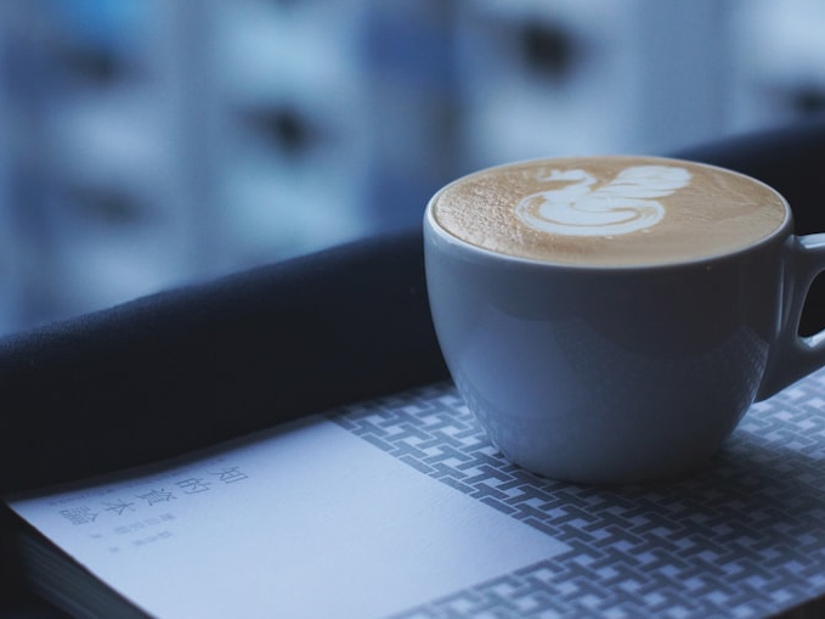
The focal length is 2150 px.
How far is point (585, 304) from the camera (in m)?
0.536
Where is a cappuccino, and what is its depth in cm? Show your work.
Location: (610, 209)
Edges: (430, 207), (787, 212)
Apparent size = sqrt((787 - 430)**2 + (212 - 207)**2) = 357 px
Real size ~ 9.5 cm
Depth = focal length * real size / apparent size = 2150 * 9.5 / 357 = 57.2 cm
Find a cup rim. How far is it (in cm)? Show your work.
Location: (544, 263)
Edges: (424, 223), (792, 219)
Apparent size = sqrt((792 - 424)**2 + (223 - 219)**2) = 368 px
Real size ~ 9.5 cm
Depth = focal length * real size / apparent size = 2150 * 9.5 / 368 = 55.5 cm
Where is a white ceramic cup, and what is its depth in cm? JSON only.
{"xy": [632, 328], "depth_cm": 53.7}
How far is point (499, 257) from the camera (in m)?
0.543
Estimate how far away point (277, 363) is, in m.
0.621
